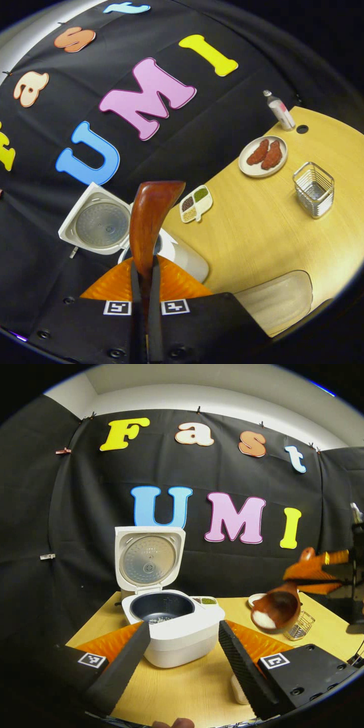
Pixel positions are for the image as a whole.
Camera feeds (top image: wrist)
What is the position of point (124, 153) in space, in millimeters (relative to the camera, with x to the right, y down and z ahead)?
(-269, -153, 723)

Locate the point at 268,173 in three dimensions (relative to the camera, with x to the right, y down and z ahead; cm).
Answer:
(29.9, -3.5, 49.6)

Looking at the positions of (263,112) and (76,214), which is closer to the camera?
(76,214)

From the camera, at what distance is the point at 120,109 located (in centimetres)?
61.3

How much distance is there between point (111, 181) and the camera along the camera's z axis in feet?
2.565

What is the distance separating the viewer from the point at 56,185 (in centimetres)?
71.1

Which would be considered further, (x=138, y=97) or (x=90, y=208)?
(x=138, y=97)

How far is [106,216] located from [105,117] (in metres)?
0.492

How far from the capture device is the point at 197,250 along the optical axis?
0.507m

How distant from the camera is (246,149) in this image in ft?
2.071

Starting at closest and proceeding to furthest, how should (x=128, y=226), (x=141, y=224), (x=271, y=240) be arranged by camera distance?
1. (x=141, y=224)
2. (x=271, y=240)
3. (x=128, y=226)

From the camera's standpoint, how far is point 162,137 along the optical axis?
28.21 inches

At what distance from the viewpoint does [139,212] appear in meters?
0.099

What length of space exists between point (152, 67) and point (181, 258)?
0.791 metres

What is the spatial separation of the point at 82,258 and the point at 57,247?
17.0 centimetres

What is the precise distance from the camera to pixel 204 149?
77.7cm

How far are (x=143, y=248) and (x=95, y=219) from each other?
44.0cm

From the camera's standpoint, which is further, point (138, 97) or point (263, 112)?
point (263, 112)

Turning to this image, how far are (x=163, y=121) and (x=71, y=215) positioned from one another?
1.861 ft

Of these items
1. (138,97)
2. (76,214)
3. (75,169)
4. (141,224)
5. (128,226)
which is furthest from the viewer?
(75,169)

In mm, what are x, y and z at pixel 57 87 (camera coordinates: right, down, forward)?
(-546, -531, 470)

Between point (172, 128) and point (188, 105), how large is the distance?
0.146 m

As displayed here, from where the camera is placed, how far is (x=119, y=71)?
20.32 inches
